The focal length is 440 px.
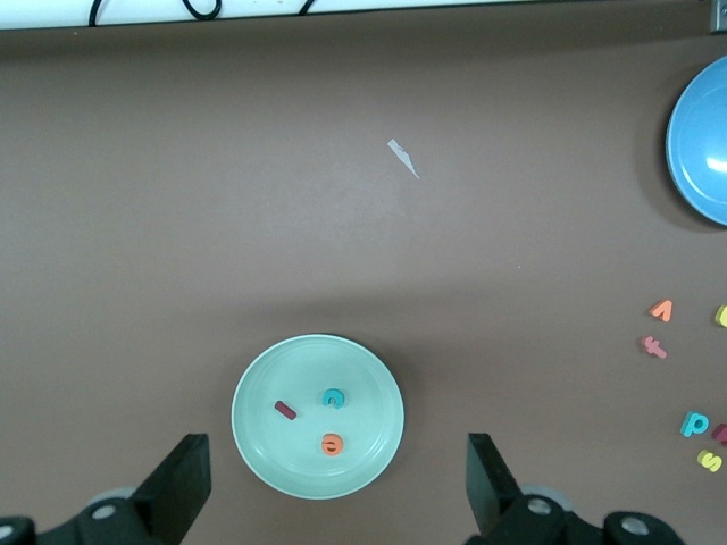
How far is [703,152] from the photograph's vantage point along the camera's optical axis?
0.506m

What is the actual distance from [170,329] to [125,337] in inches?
2.17

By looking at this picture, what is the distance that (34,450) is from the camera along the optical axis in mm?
527

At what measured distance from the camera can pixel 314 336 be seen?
0.494m

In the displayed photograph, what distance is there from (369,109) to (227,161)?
17.3cm

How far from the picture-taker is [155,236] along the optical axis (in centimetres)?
50.8

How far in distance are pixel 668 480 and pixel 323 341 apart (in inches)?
18.38

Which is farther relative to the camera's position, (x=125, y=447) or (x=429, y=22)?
(x=125, y=447)

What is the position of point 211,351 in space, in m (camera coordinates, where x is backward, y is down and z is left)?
(-0.521, 0.088, 0.184)

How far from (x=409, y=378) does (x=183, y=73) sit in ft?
1.437

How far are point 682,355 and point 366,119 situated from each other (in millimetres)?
476

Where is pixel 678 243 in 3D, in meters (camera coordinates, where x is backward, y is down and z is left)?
(-0.521, -0.041, -0.372)

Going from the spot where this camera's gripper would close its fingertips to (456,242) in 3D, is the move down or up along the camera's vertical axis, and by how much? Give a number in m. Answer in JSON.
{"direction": "up", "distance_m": 0.103}

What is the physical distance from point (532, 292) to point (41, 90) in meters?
0.608

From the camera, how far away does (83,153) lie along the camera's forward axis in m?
0.498

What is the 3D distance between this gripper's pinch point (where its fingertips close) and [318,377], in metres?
0.363

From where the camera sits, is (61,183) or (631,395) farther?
(631,395)

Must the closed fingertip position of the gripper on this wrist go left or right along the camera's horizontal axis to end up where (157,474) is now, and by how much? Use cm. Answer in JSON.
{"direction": "left", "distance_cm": 4.8}

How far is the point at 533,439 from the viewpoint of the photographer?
53.9cm

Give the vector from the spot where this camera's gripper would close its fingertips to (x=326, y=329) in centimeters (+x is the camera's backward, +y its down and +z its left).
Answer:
(-35.8, 0.0, 3.8)

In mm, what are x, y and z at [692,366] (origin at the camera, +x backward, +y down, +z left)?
(-535, 109, -399)

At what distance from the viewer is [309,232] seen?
0.511 metres

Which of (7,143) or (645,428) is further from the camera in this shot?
(645,428)

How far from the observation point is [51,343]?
0.516 m

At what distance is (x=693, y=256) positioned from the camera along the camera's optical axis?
523 millimetres
